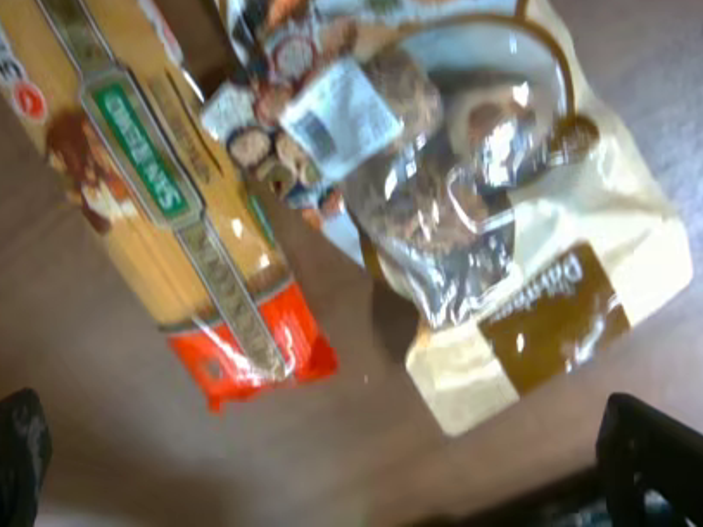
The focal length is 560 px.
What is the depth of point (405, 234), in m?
0.262
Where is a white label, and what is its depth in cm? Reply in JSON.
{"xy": [339, 120], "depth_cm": 25.2}
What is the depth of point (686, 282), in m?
0.289
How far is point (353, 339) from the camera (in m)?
0.327
